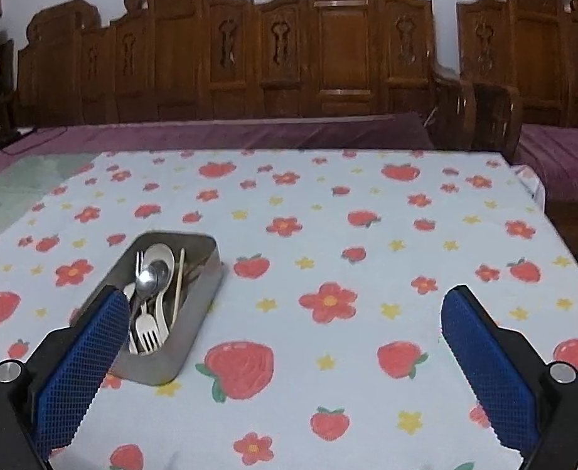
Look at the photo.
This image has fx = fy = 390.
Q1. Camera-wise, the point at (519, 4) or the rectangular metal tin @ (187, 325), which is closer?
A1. the rectangular metal tin @ (187, 325)

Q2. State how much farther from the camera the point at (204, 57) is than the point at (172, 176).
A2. 645 mm

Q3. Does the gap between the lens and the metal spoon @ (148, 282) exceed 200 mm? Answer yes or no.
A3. yes

